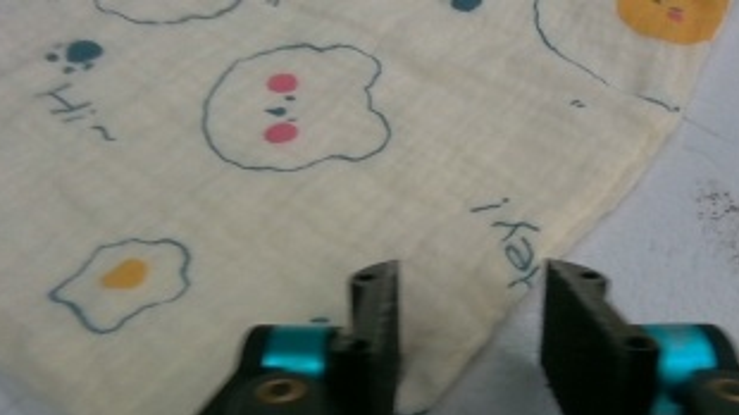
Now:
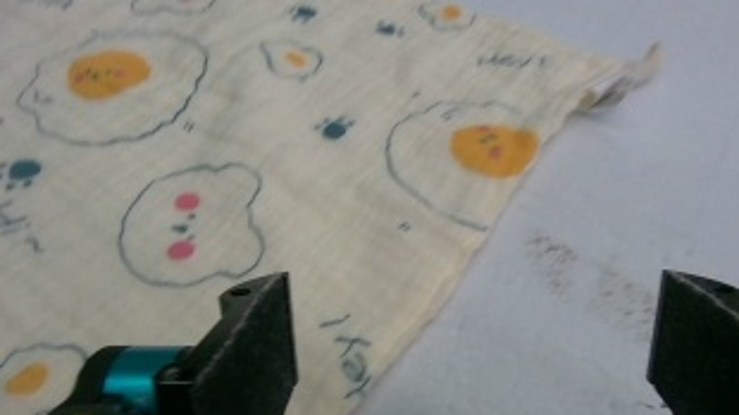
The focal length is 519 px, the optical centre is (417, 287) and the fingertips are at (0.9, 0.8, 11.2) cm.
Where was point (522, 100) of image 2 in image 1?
out of view
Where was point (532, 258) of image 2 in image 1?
[706, 221]
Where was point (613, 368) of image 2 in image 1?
out of view
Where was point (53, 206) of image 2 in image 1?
[120, 90]
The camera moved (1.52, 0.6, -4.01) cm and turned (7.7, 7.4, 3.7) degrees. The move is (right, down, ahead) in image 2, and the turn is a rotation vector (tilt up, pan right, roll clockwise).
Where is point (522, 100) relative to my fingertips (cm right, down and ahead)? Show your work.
Match in image 1: out of view, so can't triangulate
Estimated depth ≈ 23.3 cm
Right of the camera = (x − centre x) × depth ÷ focal length = (522 − 417) × 23.3 ÷ 519 = 4.7 cm
Down from the camera = (y − centre y) × depth ÷ focal length = (100 − 287) × 23.3 ÷ 519 = -8.4 cm
Offset = (right, down, depth) − fingertips = (4.7, -8.4, 23.3) − (0.9, 0.8, 11.2) = (3.8, -9.2, 12.1) cm
Would the fingertips close on that exact spot? no
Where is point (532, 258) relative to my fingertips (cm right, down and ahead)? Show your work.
Match in image 1: (706, 221)
Lens distortion: small
Without the rotation = (706, 221) rotated by (-7.7, -7.4, -3.7) degrees = (619, 278)
Parallax in x = 619 − 532 = 87 px
Pixels from centre = 619 − 417 = 202 px
Depth = (focal length × move right − pixels from centre × move ahead) ÷ parallax = (519 × 1.52 − 202 × (-4.01)) ÷ 87 = (788.88 − (-810.02)) ÷ 87 = 1598.9 ÷ 87 = 18.4 cm
Right of the camera = (x − centre x) × depth ÷ focal length = (532 − 417) × 18.4 ÷ 519 = 4.1 cm
Down from the camera = (y − centre y) × depth ÷ focal length = (258 − 287) × 18.4 ÷ 519 = -1.0 cm
Offset = (right, down, depth) − fingertips = (4.1, -1.0, 18.4) − (0.9, 0.8, 11.2) = (3.2, -1.8, 7.2) cm
Would the fingertips close on that exact spot? no
